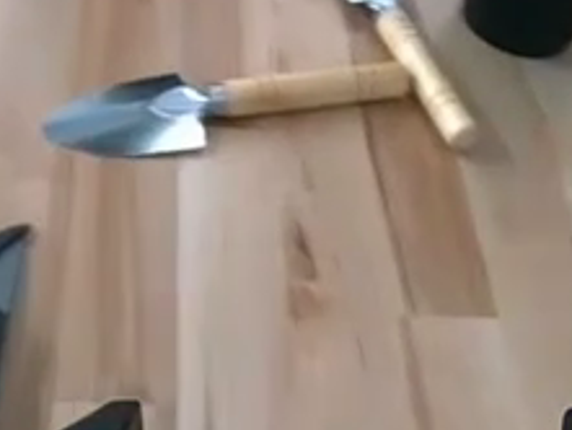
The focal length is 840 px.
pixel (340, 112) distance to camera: 41 cm
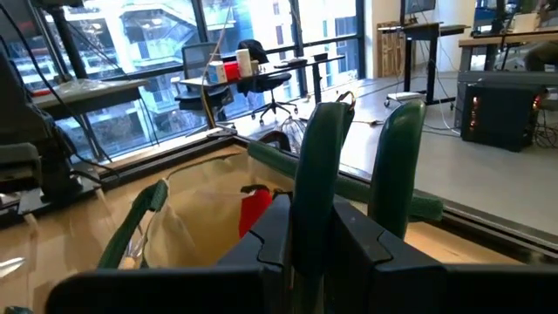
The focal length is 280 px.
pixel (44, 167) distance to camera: 49 cm
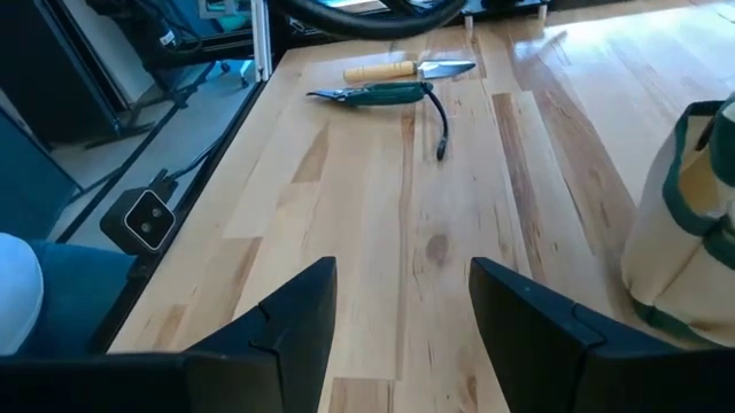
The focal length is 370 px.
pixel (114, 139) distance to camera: 225 cm
